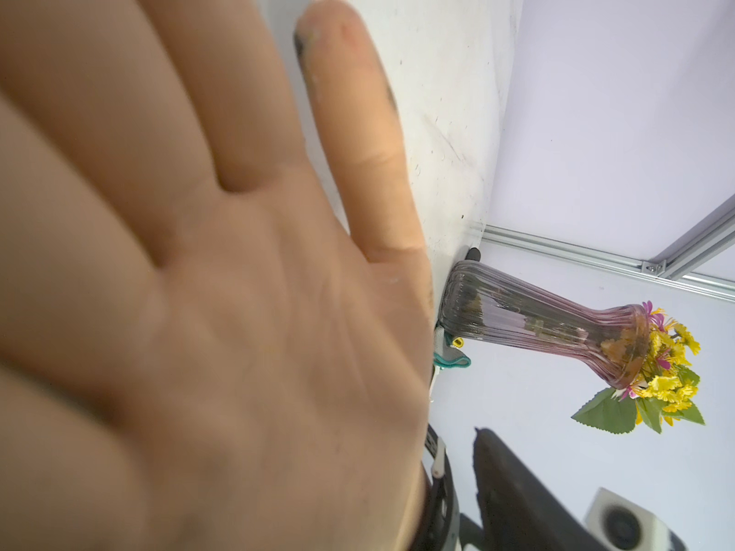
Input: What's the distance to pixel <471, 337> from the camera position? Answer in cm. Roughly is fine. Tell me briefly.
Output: From the lens, pixel <471, 337> is about 43 centimeters away.
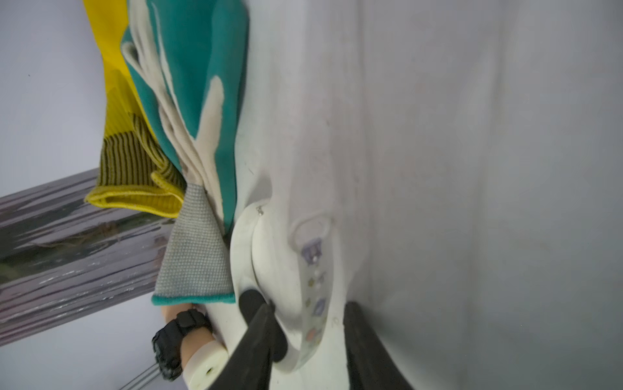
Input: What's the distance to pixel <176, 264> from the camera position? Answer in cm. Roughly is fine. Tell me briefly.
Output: From the lens, pixel <176, 264> is about 13 centimeters away.
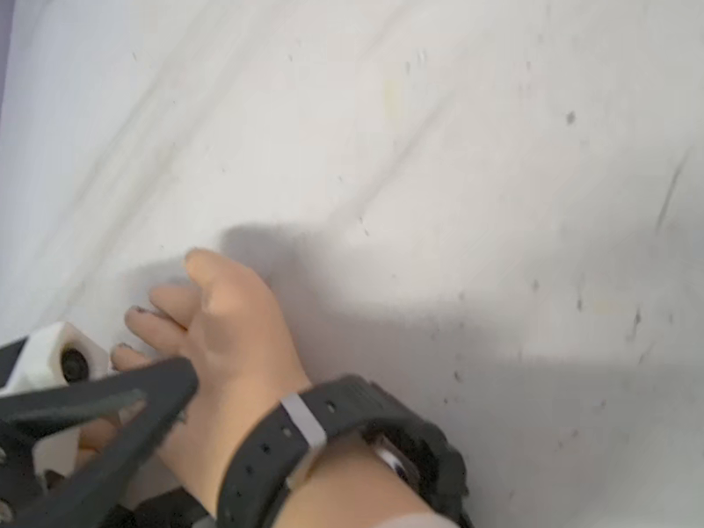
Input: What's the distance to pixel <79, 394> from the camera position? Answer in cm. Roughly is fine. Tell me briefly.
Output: From the lens, pixel <79, 394> is about 18 centimeters away.
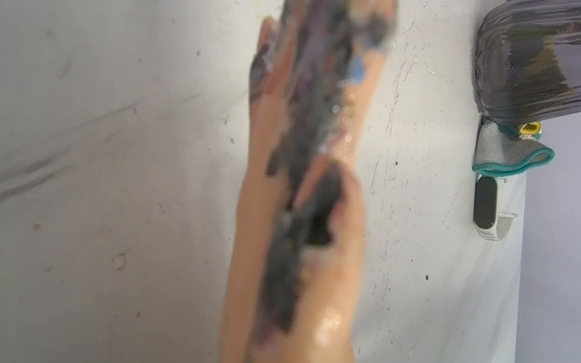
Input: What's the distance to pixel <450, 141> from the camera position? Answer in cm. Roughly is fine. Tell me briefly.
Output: From the lens, pixel <450, 141> is about 30 centimeters away.
